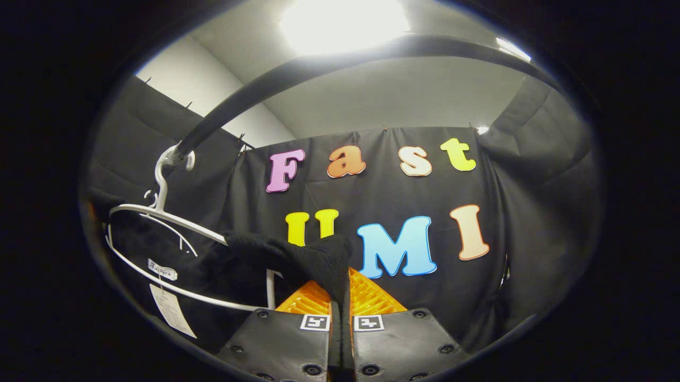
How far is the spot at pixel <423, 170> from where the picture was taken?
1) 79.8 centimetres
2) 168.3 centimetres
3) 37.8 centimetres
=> 1) 79.8 centimetres
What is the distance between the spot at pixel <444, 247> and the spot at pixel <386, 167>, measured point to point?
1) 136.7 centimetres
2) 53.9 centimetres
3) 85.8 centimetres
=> 2) 53.9 centimetres
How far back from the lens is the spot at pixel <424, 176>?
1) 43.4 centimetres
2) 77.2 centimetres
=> 2) 77.2 centimetres
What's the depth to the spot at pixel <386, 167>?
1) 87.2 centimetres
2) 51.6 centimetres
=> 1) 87.2 centimetres
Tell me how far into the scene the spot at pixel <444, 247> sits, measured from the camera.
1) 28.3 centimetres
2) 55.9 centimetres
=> 2) 55.9 centimetres
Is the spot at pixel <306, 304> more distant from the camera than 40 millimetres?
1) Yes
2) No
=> 1) Yes
